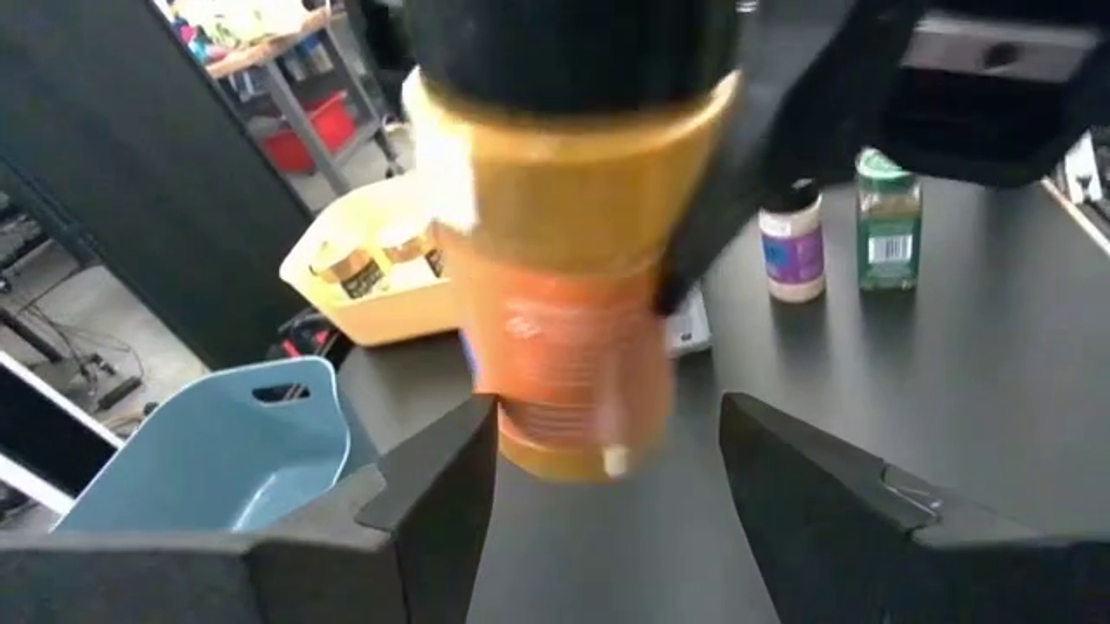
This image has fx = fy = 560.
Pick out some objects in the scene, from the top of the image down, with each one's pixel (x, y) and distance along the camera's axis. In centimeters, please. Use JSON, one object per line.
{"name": "red plastic bin", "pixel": [330, 117], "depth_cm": 321.4}
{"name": "small jar", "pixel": [403, 245], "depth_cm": 56.9}
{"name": "small jar", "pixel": [349, 266], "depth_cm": 59.6}
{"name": "yellow plastic bin", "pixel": [401, 314], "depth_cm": 58.9}
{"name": "blue plastic basket", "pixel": [245, 448], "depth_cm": 50.1}

